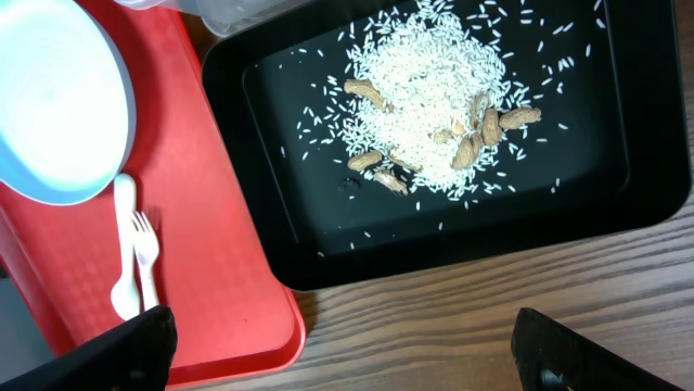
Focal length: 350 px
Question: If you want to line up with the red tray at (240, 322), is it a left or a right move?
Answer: Left

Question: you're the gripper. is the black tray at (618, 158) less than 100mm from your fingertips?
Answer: No

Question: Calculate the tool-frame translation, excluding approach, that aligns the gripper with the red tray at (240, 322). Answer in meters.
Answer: Left: 0.098m; down: 0.174m

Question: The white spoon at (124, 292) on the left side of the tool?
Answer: Yes

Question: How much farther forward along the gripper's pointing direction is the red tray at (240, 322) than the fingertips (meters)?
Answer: Approximately 0.178m

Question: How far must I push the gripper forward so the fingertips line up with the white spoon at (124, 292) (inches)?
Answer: Approximately 7.8in

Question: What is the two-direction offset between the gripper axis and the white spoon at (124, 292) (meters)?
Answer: Left: 0.216m; down: 0.158m

